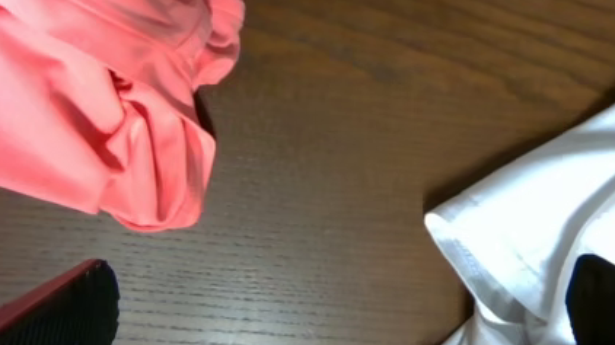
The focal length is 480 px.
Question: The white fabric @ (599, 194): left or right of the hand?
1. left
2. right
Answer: 2

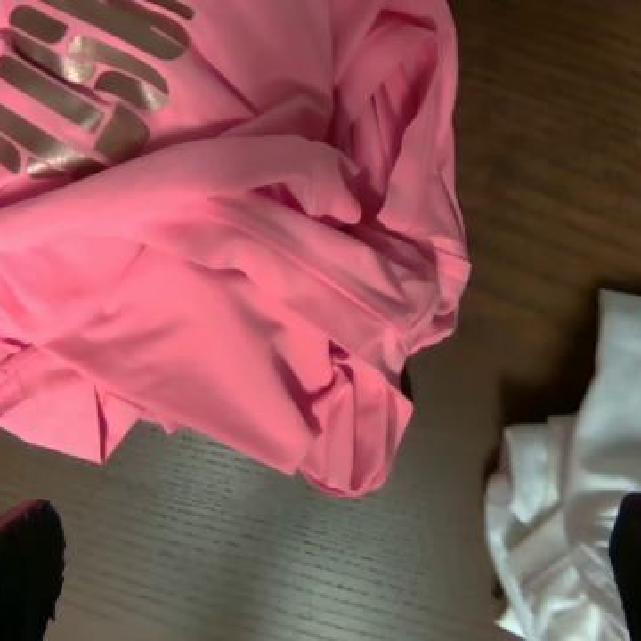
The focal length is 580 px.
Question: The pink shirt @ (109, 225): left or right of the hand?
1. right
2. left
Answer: 2

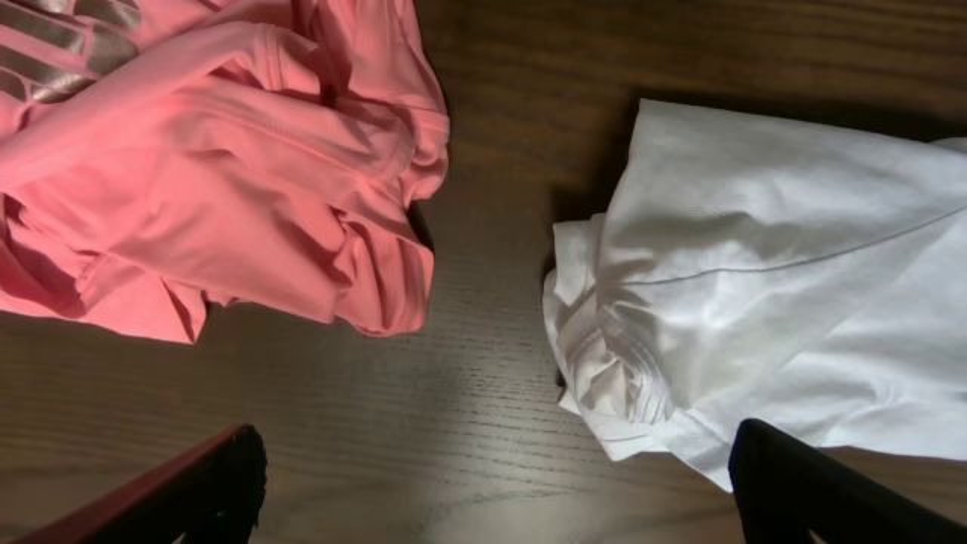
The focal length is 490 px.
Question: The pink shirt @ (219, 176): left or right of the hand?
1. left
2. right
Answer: 1

